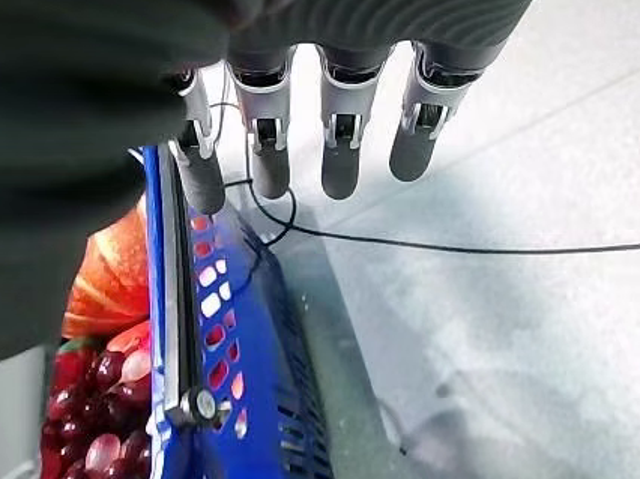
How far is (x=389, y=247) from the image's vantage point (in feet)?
2.233

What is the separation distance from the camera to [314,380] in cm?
60.7

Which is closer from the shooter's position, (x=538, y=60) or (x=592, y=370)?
(x=592, y=370)

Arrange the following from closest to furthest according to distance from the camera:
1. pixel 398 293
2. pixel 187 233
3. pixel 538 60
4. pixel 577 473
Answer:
pixel 187 233 < pixel 577 473 < pixel 398 293 < pixel 538 60

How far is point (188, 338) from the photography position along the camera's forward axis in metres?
0.233

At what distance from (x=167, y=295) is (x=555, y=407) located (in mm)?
449

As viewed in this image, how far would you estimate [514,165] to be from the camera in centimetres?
67.4

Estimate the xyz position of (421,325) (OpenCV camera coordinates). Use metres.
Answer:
(0.131, 0.110, 0.606)

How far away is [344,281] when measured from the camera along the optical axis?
26.88 inches

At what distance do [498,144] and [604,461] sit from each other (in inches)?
16.79

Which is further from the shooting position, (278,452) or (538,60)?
(538,60)

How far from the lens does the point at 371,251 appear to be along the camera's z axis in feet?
2.272

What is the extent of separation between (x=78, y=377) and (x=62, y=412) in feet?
0.123

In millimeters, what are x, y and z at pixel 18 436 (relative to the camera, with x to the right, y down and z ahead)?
(-48, 31, 71)

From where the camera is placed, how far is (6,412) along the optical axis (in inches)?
2.67

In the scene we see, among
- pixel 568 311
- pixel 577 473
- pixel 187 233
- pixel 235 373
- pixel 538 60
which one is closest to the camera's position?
pixel 187 233

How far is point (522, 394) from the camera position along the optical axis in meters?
0.522

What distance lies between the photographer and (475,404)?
532mm

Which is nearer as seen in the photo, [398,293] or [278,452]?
[278,452]

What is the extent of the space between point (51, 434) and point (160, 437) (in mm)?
202

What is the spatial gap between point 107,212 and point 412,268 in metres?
0.609

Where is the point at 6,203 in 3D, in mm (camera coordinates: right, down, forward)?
(-37, -4, 57)

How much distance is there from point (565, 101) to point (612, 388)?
0.401m
